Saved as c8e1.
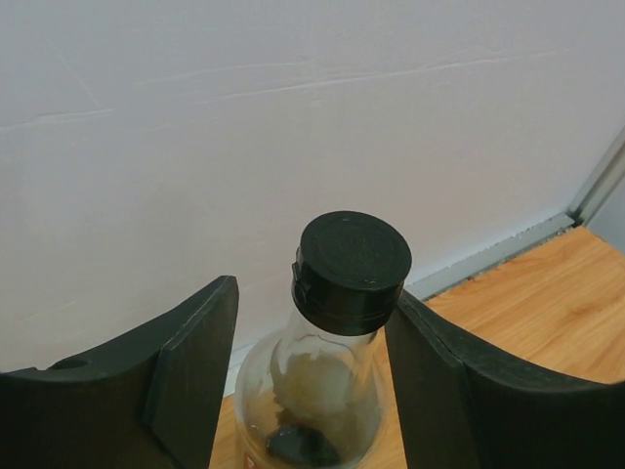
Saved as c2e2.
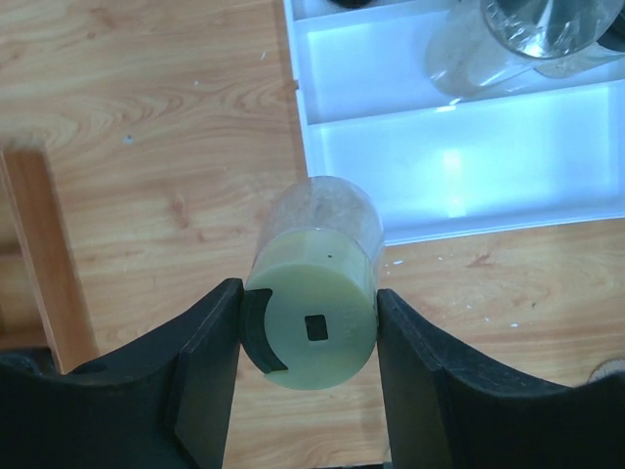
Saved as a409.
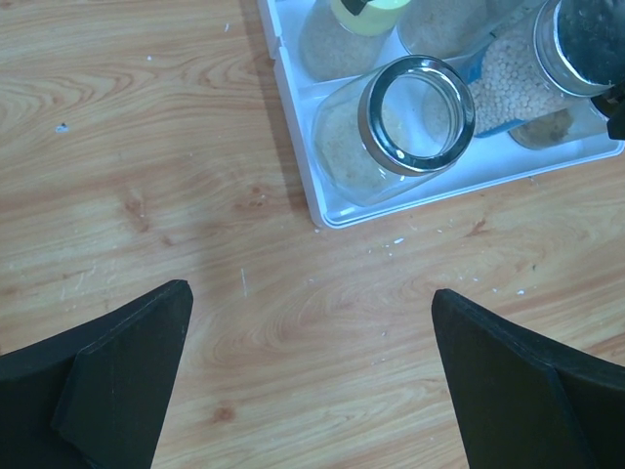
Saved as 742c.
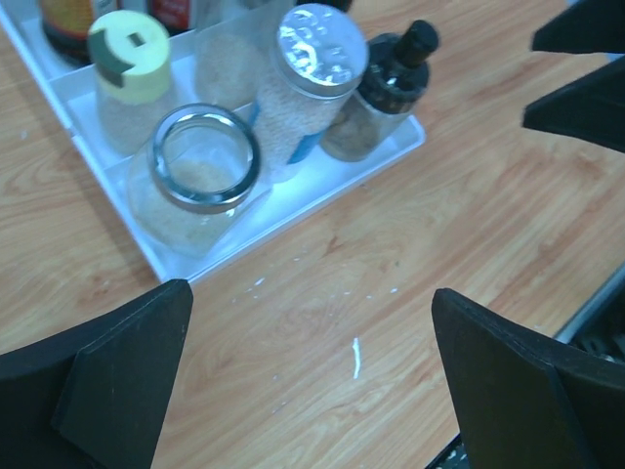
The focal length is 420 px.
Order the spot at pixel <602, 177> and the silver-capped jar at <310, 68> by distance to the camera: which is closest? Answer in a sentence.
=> That would be the silver-capped jar at <310, 68>.
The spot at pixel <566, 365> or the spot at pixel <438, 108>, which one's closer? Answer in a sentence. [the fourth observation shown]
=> That's the spot at pixel <566, 365>.
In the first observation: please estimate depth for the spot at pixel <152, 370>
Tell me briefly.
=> Maybe 0.075 metres.
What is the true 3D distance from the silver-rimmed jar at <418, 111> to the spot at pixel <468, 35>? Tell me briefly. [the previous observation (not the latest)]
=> Roughly 0.128 metres in a straight line.
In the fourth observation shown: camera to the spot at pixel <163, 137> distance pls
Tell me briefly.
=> 0.251 metres from the camera.
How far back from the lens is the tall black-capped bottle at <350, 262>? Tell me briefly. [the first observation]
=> 0.112 metres from the camera.
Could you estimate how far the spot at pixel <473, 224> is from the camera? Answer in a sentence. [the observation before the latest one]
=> I'd estimate 0.369 metres.
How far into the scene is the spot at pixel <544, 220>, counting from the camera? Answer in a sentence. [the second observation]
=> It's roughly 0.341 metres from the lens.
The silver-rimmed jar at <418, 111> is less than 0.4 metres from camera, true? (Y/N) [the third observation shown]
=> Y
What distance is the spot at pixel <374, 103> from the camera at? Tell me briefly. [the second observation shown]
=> About 0.366 metres from the camera.
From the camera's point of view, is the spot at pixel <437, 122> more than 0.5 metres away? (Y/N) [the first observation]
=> N
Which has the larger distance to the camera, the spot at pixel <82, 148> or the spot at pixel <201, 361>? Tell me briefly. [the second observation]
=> The spot at pixel <82, 148>, by depth.
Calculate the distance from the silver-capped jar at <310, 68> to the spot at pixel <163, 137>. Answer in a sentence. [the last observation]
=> I'd say 0.095 metres.
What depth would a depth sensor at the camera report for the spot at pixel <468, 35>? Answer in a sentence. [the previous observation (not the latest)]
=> I'd estimate 0.327 metres.
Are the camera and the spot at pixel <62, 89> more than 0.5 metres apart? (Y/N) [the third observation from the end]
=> N
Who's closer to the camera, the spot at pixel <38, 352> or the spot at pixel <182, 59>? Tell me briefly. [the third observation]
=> Looks like the spot at pixel <38, 352>.
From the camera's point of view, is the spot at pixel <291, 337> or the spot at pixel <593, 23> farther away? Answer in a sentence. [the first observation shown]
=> The spot at pixel <593, 23> is deeper.
